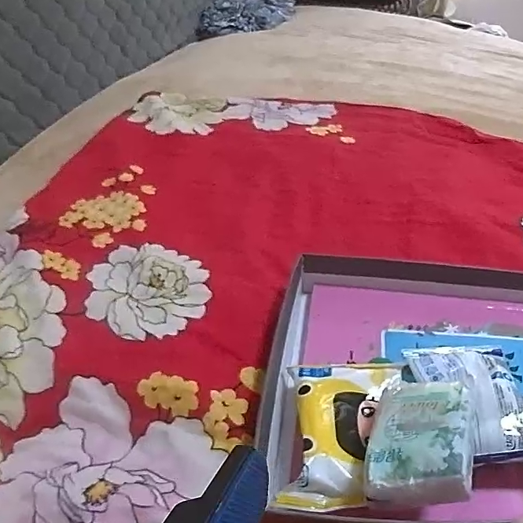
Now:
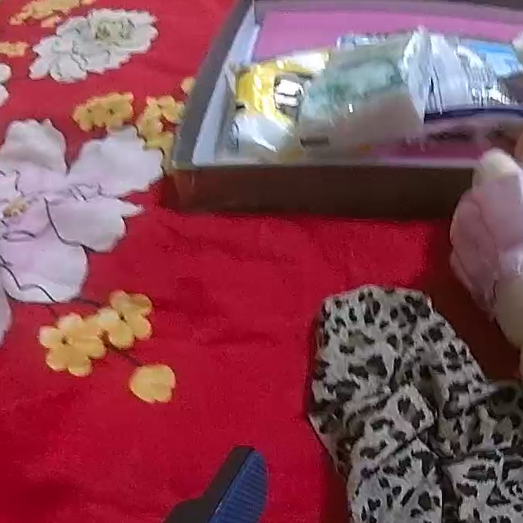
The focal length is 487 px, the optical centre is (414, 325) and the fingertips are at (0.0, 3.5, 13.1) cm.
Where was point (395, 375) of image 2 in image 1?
out of view
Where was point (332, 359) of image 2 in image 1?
out of view
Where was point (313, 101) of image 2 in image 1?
[378, 463]
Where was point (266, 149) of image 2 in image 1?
[332, 489]
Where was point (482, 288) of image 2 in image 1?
out of view
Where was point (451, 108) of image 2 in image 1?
[488, 454]
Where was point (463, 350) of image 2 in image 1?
out of view
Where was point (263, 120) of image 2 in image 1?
[329, 463]
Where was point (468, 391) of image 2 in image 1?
out of view
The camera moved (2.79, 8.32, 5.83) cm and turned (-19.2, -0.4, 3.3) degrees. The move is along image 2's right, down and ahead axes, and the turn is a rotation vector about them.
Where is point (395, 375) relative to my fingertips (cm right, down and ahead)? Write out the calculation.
In image 1: out of view, so can't triangulate
Depth by eye ≈ 16.9 cm
Right of the camera = (x − centre x) × depth ÷ focal length = (395 − 414) × 16.9 ÷ 487 = -0.7 cm
Down from the camera = (y − centre y) × depth ÷ focal length = (375 − 325) × 16.9 ÷ 487 = 1.7 cm
Offset = (right, down, depth) − fingertips = (-0.7, 1.7, 16.9) − (0.0, 3.5, 13.1) = (-0.7, -1.8, 3.8) cm
Would closing now pinch that exact spot? no
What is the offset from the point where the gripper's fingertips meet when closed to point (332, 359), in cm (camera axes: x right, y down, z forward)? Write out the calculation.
In image 1: out of view, so can't triangulate
Depth by eye ≈ 17.0 cm
Right of the camera = (x − centre x) × depth ÷ focal length = (332 − 414) × 17.0 ÷ 487 = -2.9 cm
Down from the camera = (y − centre y) × depth ÷ focal length = (359 − 325) × 17.0 ÷ 487 = 1.2 cm
Offset = (right, down, depth) − fingertips = (-2.9, 1.2, 17.0) − (0.0, 3.5, 13.1) = (-2.9, -2.3, 3.9) cm
Would closing now pinch that exact spot? no
